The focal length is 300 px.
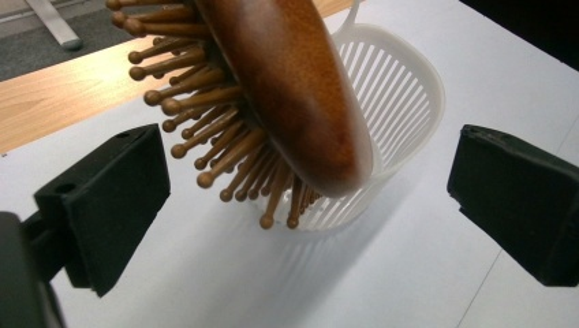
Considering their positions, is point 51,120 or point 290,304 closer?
point 290,304

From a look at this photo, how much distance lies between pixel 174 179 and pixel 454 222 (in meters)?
0.23

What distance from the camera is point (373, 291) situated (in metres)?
0.21

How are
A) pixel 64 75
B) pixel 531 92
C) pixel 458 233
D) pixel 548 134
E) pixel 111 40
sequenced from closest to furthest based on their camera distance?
pixel 458 233 → pixel 64 75 → pixel 548 134 → pixel 531 92 → pixel 111 40

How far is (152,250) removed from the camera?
19.5 cm

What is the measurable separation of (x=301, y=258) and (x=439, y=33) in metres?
0.37

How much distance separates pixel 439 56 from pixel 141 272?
0.40 metres

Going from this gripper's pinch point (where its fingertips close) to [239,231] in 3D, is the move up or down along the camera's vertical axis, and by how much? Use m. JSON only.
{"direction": "down", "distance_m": 0.053}

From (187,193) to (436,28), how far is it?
40.5 centimetres

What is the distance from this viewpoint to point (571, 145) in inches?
12.84

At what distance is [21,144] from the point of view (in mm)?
239

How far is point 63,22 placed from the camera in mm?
1129

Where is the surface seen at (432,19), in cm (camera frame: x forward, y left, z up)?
(42.7, -20.7, 21.0)

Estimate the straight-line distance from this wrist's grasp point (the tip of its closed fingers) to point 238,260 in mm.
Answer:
124

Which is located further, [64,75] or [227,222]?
[64,75]

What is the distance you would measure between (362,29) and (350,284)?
186 millimetres

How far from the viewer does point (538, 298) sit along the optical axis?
0.22 metres

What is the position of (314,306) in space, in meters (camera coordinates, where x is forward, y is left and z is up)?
(0.194, -0.016, -0.094)

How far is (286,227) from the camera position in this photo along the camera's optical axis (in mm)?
220

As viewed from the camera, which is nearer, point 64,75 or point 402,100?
point 402,100

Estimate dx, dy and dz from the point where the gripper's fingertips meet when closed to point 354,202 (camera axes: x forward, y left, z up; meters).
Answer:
(0.102, -0.041, -0.032)

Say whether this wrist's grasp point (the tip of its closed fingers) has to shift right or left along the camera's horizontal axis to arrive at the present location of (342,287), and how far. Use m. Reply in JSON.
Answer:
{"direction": "right", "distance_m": 0.031}

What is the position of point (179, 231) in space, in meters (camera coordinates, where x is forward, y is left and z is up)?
(0.205, 0.076, -0.047)

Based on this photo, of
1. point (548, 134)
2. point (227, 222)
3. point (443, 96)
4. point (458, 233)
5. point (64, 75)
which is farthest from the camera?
point (548, 134)

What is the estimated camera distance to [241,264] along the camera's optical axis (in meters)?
0.20

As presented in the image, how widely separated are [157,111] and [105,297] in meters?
0.15

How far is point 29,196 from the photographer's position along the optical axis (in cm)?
20.1
